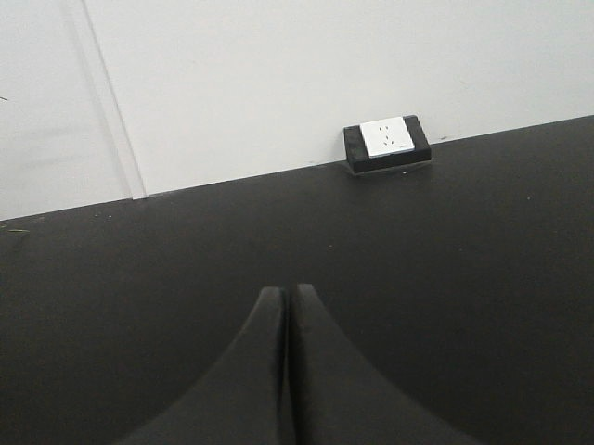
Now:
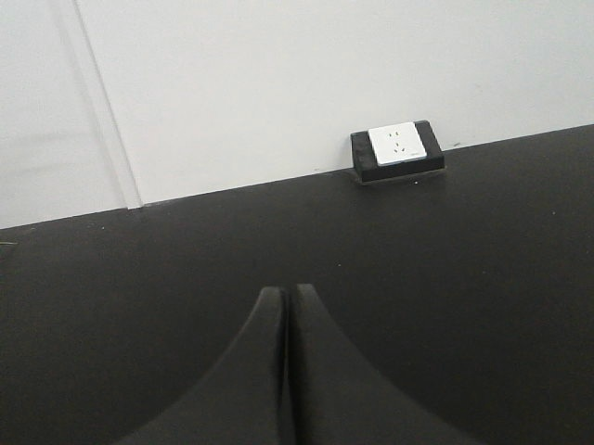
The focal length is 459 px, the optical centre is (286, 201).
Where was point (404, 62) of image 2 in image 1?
[393, 60]
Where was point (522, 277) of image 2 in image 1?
[495, 256]
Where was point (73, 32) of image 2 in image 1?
[82, 32]
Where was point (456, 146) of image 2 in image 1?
[442, 139]
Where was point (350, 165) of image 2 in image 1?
[343, 157]
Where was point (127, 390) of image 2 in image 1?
[140, 355]
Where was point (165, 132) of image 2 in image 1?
[168, 126]
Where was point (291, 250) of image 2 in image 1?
[287, 235]
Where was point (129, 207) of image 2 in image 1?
[134, 197]
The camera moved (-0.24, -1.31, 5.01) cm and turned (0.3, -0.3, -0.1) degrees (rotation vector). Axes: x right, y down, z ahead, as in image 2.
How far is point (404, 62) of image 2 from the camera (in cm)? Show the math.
In image 1: (393, 60)
Lens distortion: small
Corrected for the turn = (393, 60) rotated by (-0.3, 0.3, 0.1) degrees = (396, 63)
Disparity in x = 396 − 404 = -8 px, too small to triangulate
Estimated depth ≈ 81.5 cm
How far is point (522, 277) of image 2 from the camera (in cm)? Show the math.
In image 1: (495, 256)
Lens distortion: small
Corrected for the turn = (495, 256) rotated by (-0.3, 0.3, 0.1) degrees = (498, 259)
Disparity in x = 498 − 522 = -24 px
Pixels from centre = 498 − 286 = 212 px
Depth = (focal length × move right − pixels from centre × move ahead) / disparity = (459 × (-0.24) − 212 × 5.01) / (-24) = (-110.16 − 1062.12) / (-24) = -1172.28 / (-24) = 48.8 cm
